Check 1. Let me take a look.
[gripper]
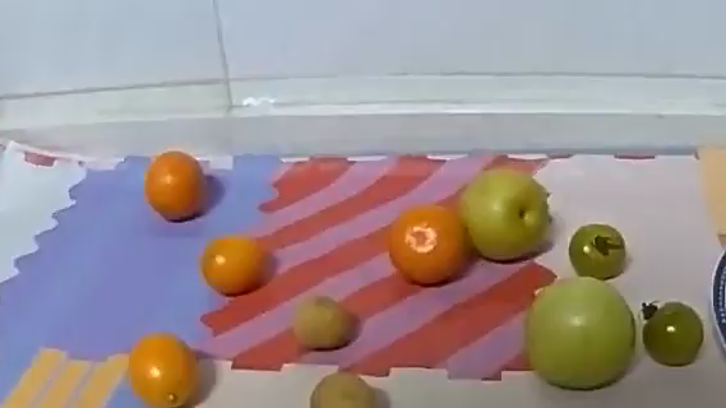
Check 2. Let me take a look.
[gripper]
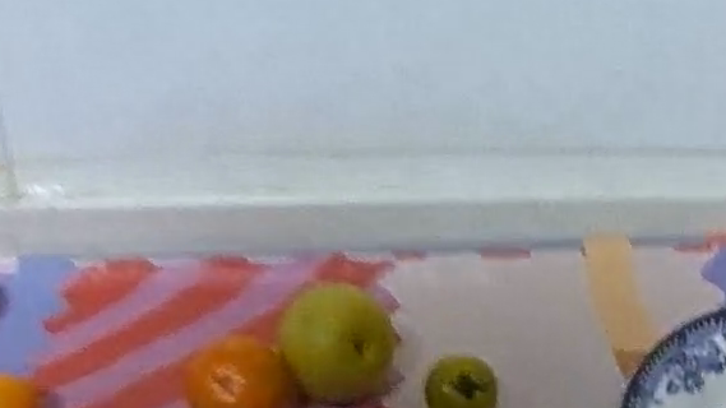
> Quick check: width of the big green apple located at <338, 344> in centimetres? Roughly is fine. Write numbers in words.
five centimetres
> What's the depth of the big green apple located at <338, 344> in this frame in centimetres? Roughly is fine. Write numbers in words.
thirty centimetres
